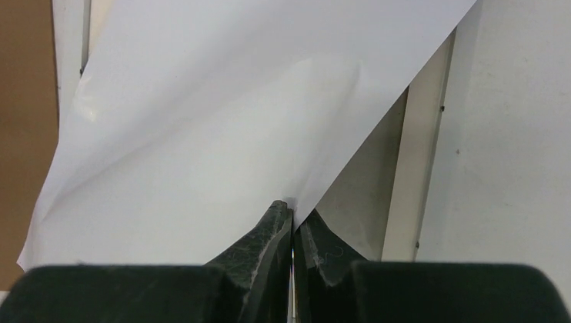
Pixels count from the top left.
what depth is point 532,26 at 11.1in
what depth is point 281,17 at 11.4in
what depth is point 151,42 at 11.7in
